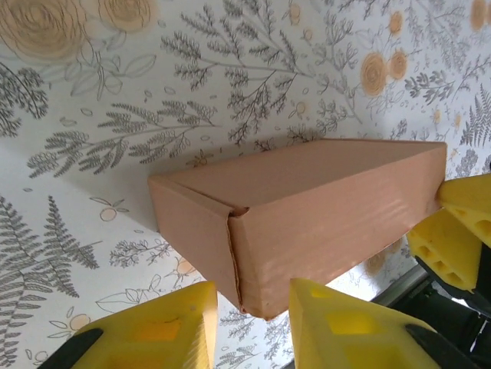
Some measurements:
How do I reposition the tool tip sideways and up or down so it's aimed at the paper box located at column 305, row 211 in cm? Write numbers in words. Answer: Right: two centimetres and up: one centimetre
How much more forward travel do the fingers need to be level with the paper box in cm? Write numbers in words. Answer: Three centimetres
